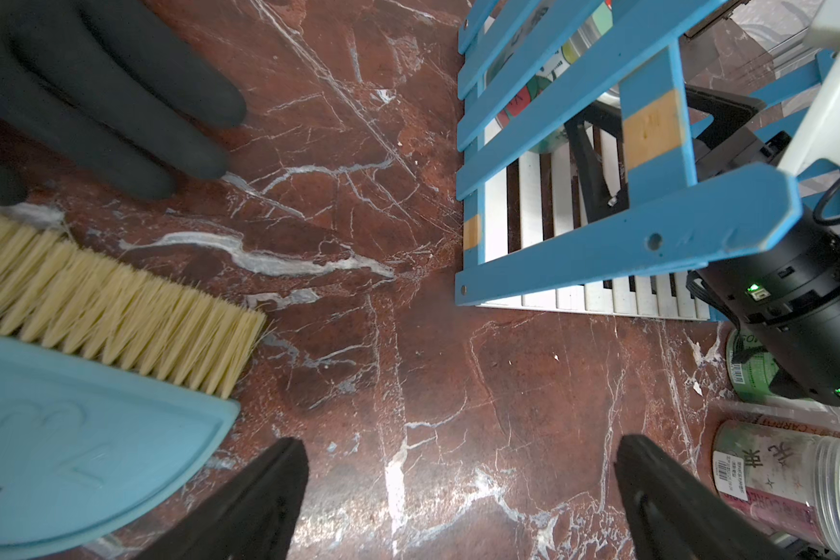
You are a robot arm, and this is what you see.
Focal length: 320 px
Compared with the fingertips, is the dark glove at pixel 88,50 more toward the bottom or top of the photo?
top
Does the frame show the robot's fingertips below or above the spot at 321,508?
above
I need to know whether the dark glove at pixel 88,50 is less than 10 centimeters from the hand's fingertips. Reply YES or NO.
NO
